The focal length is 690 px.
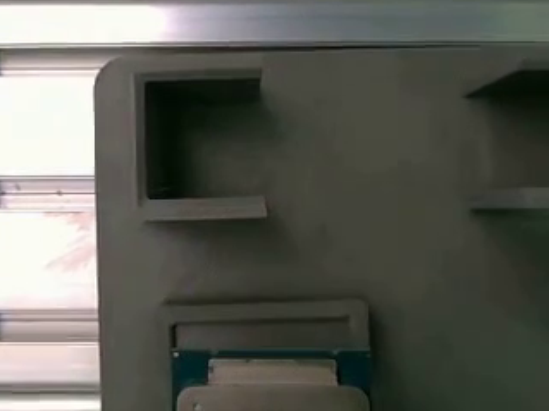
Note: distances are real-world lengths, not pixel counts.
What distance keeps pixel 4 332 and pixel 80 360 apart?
0.97 inches

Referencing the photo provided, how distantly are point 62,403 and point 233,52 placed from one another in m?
0.116

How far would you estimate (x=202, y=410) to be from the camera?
0.496 feet

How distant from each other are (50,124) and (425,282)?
0.393ft

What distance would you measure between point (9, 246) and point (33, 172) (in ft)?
0.076

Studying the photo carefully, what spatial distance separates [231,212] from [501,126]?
0.298 feet

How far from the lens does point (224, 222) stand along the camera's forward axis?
0.197m

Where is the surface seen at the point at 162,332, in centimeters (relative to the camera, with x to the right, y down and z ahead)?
(-3.0, 3.4, 18.5)

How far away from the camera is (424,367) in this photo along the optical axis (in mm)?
201

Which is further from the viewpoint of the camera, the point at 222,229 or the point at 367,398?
the point at 222,229

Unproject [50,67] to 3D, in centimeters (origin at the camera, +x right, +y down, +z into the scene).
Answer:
(-6.8, -4.2, 20.3)

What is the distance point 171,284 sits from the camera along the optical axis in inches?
7.72

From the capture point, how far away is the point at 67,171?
0.201 m

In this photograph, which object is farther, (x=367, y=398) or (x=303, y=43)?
(x=303, y=43)

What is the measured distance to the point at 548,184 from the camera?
0.665ft

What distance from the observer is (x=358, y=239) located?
0.200 m

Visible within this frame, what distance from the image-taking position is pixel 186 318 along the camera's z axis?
185 mm

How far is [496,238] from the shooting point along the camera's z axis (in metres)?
0.202

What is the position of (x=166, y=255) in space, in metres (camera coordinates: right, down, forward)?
(-0.031, 0.014, 0.196)

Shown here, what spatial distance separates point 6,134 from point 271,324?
0.097 m

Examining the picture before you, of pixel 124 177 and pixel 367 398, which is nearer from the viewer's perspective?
pixel 367 398
